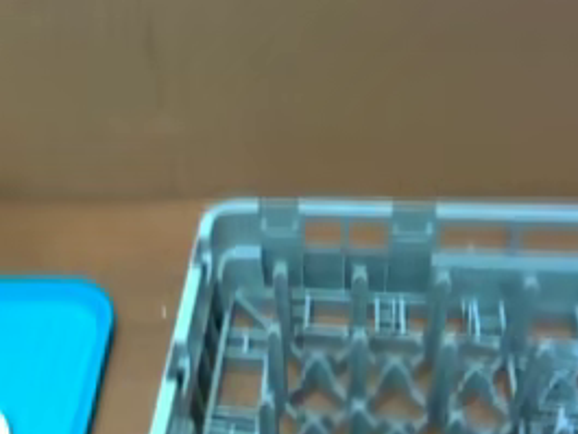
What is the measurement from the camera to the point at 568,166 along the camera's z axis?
641 millimetres

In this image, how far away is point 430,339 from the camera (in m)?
0.52

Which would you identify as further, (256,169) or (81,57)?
(256,169)

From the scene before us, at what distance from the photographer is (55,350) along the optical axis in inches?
21.65

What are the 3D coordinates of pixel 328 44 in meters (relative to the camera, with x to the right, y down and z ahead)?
(0.028, -0.135, 0.572)

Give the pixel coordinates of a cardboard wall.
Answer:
(121, 25)

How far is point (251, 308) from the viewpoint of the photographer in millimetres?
560

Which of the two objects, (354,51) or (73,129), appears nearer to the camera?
(354,51)

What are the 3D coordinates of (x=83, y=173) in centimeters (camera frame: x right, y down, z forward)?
(-20.2, -4.3, 67.8)

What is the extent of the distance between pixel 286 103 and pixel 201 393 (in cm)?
25.8

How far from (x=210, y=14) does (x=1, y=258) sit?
29.9 centimetres

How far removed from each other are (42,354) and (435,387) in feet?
0.98

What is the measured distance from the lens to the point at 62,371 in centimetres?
53.3

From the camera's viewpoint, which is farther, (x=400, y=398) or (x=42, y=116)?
(x=42, y=116)

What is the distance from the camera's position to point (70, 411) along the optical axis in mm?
507

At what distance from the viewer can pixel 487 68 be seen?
0.58 metres

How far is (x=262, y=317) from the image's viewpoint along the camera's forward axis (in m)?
0.56

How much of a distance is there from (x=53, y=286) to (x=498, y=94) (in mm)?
395
